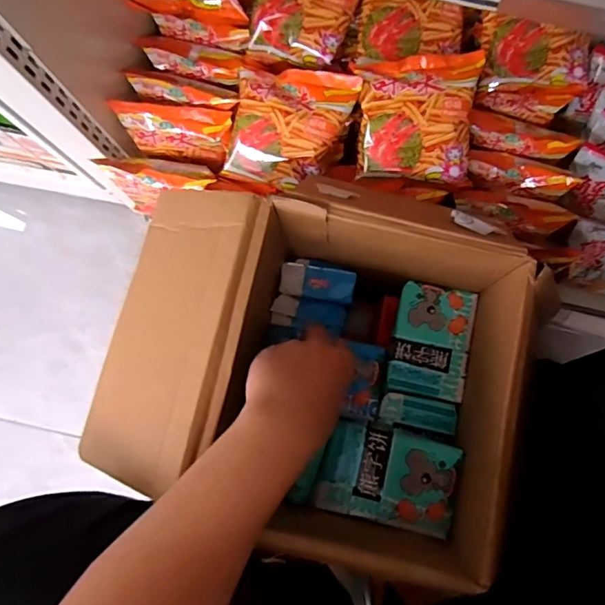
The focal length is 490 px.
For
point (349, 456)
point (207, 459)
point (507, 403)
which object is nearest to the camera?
point (207, 459)

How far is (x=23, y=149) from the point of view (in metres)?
0.648

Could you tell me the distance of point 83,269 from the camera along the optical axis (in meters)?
0.842

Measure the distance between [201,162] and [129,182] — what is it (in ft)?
0.294

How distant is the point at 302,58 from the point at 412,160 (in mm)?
177

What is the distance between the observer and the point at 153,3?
1.837 ft

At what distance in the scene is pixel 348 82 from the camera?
20.08 inches

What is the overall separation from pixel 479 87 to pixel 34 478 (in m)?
0.833

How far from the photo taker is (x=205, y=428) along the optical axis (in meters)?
0.409

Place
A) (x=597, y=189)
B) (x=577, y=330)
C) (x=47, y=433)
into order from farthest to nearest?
(x=47, y=433) > (x=577, y=330) > (x=597, y=189)

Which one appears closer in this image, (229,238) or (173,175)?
(229,238)

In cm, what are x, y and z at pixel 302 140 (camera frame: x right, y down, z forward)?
(0.0, -17.4, 51.7)

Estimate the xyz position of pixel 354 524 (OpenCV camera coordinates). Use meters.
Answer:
(0.052, 0.214, 0.484)

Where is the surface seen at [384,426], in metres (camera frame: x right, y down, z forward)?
(0.092, 0.135, 0.540)

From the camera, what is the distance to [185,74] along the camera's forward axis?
603 mm

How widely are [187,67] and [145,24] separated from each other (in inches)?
3.21

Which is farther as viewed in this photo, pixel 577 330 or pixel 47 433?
pixel 47 433

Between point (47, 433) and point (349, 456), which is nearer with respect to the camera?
point (349, 456)

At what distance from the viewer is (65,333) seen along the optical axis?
0.838 m

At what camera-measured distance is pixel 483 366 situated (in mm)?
505

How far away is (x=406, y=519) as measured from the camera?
0.478 meters

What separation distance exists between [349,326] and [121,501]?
0.376 meters

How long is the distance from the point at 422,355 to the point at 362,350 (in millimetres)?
67
